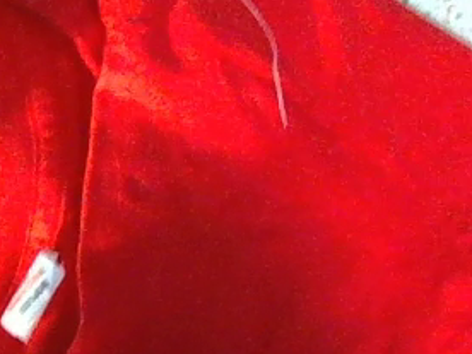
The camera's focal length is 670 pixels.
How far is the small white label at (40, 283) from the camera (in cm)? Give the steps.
Actual size: about 3.0 cm
Edges: (11, 335), (58, 253)
Apparent size = sqrt((58 - 11)^2 + (335 - 253)^2) = 95 px
Depth = focal length * actual size / apparent size = 670 * 3.0 / 95 = 21.2 cm
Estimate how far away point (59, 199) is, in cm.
21.7
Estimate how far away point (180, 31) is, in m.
0.214
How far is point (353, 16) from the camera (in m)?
0.252
